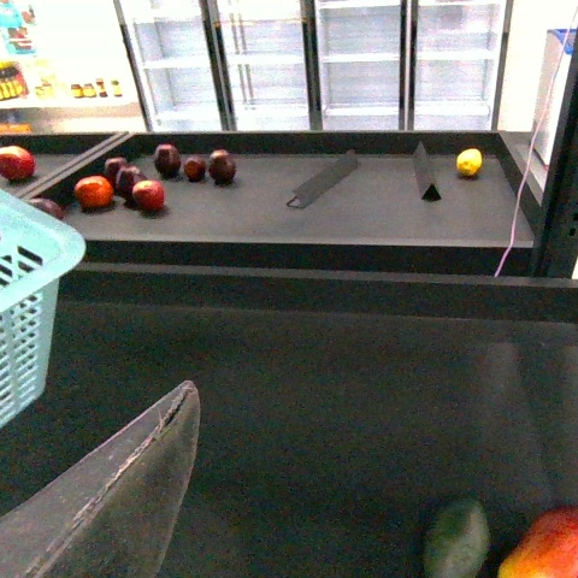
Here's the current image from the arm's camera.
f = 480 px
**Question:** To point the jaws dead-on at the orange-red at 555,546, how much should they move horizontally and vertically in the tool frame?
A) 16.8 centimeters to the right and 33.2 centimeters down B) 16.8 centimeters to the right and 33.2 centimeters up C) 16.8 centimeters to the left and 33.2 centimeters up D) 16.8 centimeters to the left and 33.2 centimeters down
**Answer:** A)

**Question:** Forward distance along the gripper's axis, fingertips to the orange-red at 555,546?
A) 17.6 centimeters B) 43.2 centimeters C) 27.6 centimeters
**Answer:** A)

